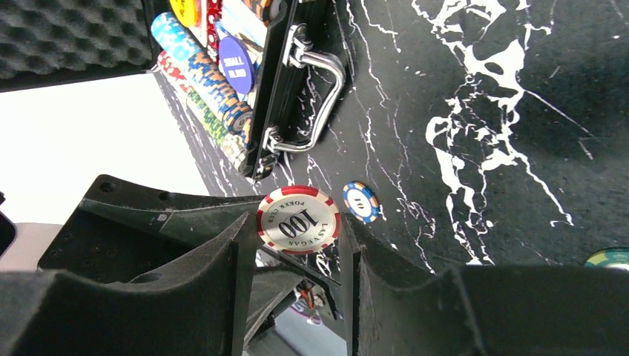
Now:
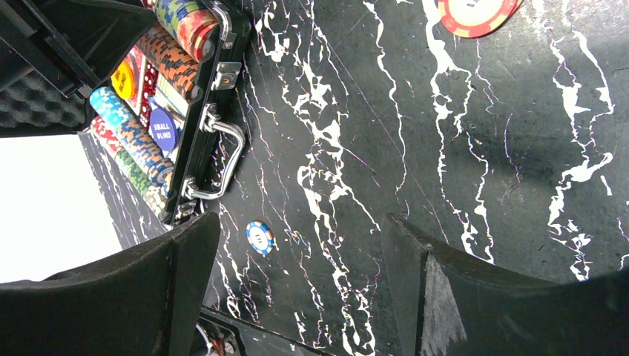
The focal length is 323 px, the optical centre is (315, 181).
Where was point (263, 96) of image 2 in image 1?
[378, 6]
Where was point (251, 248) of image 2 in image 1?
[348, 213]
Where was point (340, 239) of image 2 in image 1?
[489, 223]
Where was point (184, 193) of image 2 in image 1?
[266, 146]
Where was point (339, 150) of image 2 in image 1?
[515, 93]
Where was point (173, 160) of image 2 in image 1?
[250, 104]
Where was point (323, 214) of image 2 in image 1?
[463, 187]
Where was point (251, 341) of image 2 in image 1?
[342, 300]
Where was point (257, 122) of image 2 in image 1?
[364, 49]
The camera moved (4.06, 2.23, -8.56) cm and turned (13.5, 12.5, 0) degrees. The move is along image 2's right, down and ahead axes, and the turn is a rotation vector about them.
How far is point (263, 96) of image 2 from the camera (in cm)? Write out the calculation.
In image 1: (378, 6)
Lens distortion: small
Corrected for the turn = (378, 6) rotated by (-13.5, -12.5, 0) degrees = (304, 97)
Shift in x = 304 - 263 = 41 px
Pixels from centre = 304 - 315 = -11 px
Depth = (focal length * move right - pixels from centre * move ahead) / shift = (323 * 4.06 - (-11) * (-8.56)) / 41 = (1311.38 - 94.16) / 41 = 1217.22 / 41 = 29.7 cm
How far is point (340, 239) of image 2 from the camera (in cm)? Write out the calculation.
In image 1: (489, 223)
Lens distortion: small
Corrected for the turn = (489, 223) rotated by (-13.5, -12.5, 0) degrees = (413, 297)
Shift in x = 413 - 340 = 73 px
Pixels from centre = 413 - 315 = 98 px
Depth = (focal length * move right - pixels from centre * move ahead) / shift = (323 * 4.06 - 98 * (-8.56)) / 73 = (1311.38 - (-838.88)) / 73 = 2150.26 / 73 = 29.5 cm
